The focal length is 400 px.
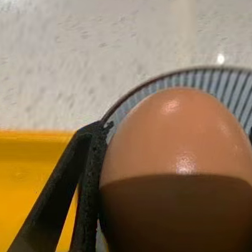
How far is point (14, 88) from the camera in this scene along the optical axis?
0.224m

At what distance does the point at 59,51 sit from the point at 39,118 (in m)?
0.048

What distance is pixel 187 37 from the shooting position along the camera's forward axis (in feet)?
0.845

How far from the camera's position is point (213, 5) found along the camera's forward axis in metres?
0.279

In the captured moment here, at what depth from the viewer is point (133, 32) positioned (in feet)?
0.838

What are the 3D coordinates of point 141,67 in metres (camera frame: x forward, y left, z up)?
(0.238, -0.009, 0.034)

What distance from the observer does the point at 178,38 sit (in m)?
0.256

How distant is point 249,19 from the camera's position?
275mm

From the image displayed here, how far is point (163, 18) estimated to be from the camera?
0.266 metres

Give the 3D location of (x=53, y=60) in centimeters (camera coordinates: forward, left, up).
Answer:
(23.8, 4.2, 3.7)

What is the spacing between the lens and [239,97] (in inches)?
6.40
